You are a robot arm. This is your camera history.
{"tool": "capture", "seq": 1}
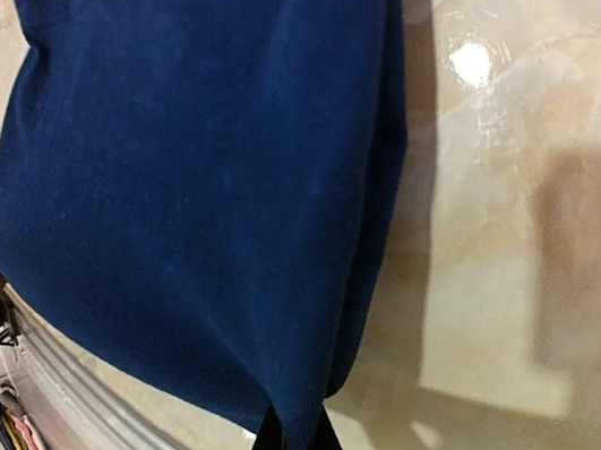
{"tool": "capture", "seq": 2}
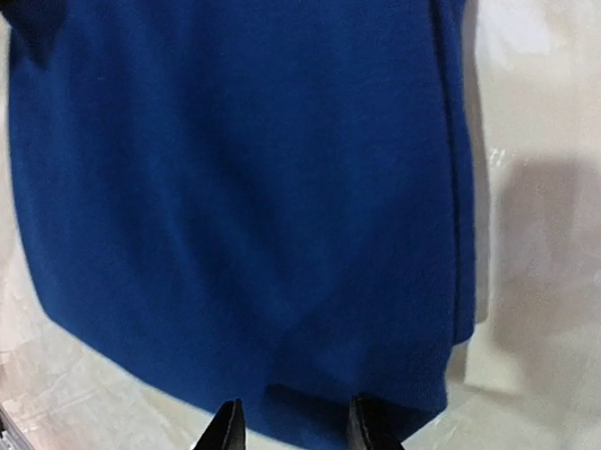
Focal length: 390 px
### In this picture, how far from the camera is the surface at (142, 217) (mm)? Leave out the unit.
150

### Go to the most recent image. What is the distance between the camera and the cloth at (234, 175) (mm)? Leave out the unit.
126

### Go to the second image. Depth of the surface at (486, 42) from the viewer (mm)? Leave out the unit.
92

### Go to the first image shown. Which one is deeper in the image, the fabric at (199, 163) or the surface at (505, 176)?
fabric at (199, 163)

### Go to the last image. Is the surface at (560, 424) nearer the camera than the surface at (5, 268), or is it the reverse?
surface at (560, 424)

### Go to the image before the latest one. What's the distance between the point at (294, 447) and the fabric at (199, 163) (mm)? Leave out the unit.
90

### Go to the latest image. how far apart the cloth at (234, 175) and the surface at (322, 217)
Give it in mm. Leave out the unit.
33

